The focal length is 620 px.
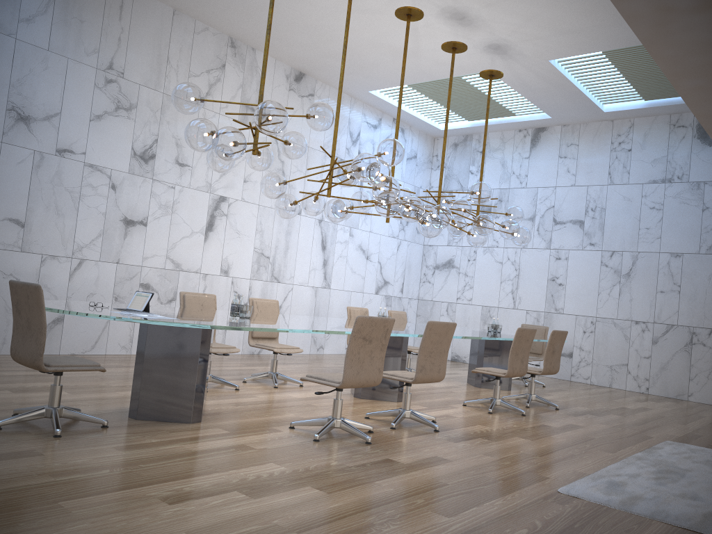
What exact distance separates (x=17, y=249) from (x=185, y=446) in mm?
4611

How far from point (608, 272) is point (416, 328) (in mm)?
5586

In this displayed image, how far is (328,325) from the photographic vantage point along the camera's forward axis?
19.7ft

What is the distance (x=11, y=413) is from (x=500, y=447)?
3.85 meters

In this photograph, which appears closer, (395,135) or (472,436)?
(472,436)

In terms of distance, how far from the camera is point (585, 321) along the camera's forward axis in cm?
1162

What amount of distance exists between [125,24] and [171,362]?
5.59m

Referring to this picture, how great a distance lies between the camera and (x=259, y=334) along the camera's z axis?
7.54 meters

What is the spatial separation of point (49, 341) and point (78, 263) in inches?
40.8

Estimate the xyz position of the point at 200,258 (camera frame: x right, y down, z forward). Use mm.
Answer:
(-2386, -133, 9469)

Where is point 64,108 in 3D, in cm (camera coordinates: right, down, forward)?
(-368, -200, 778)

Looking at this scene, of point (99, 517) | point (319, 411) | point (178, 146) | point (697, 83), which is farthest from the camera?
point (178, 146)

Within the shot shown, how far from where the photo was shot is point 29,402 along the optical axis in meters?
4.99

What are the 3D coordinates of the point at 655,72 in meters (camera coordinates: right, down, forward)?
(4.65, -3.02, 9.58)

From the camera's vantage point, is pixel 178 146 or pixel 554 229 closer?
pixel 178 146

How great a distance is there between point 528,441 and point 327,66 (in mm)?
7301

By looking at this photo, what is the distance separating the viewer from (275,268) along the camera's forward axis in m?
10.7

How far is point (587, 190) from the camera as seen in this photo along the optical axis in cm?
1187

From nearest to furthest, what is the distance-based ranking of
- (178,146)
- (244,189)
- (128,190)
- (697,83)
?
(697,83)
(128,190)
(178,146)
(244,189)

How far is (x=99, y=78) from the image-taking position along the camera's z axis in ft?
26.6

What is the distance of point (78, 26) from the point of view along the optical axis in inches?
310

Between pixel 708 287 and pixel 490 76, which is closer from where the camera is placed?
pixel 490 76

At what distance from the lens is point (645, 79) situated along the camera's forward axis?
9872 millimetres
